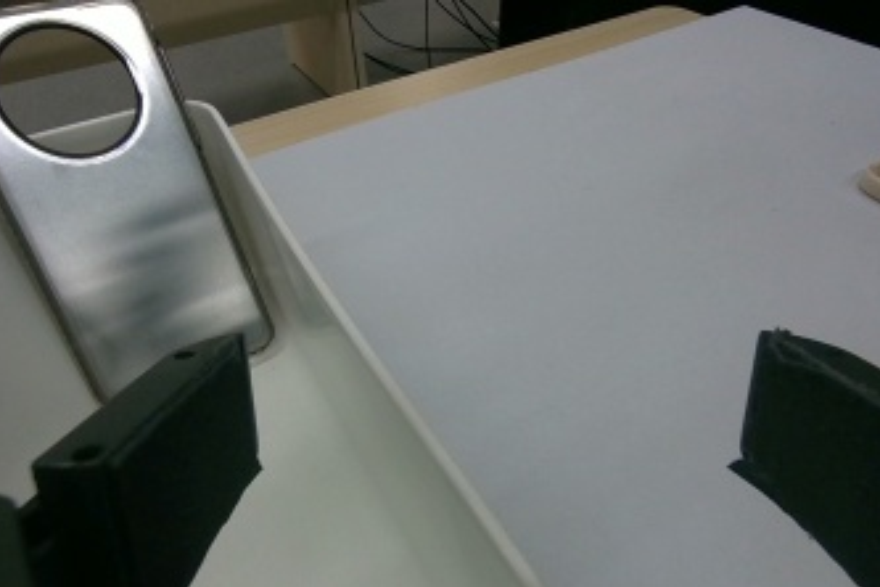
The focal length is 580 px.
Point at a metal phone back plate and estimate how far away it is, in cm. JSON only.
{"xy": [114, 215], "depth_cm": 23.9}
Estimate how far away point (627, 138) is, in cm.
41.2
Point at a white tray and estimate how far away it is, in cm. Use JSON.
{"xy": [363, 548], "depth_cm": 20.7}
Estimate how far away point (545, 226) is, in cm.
34.2
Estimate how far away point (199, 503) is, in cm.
7.8
